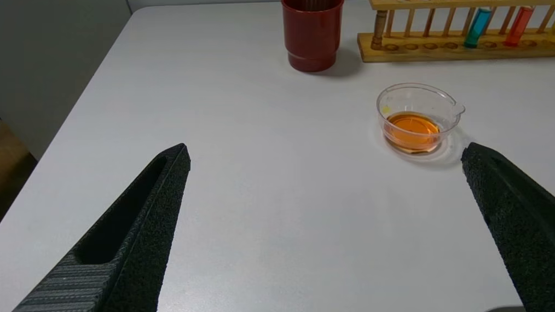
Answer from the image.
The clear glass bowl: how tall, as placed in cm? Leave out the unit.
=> 3.4
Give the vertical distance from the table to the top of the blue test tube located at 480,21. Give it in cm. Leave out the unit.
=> 6.4
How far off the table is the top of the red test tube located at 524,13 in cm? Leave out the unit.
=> 6.6
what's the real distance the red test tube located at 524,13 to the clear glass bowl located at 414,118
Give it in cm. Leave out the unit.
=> 23.0
